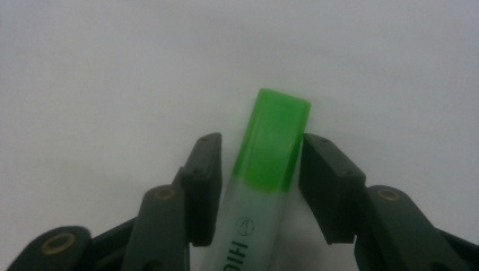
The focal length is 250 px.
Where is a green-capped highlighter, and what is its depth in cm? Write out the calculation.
Location: (252, 207)
Edges: (231, 178), (286, 195)
Size in the image = √((286 − 231)² + (195 − 178)²) = 58 px
Physical size ≈ 2.3 cm
Distance from the camera = focal length × physical size / size in the image = 250 × 2.3 / 58 = 9.9 cm
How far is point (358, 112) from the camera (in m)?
0.116
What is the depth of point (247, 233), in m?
0.091
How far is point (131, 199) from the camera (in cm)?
10.9
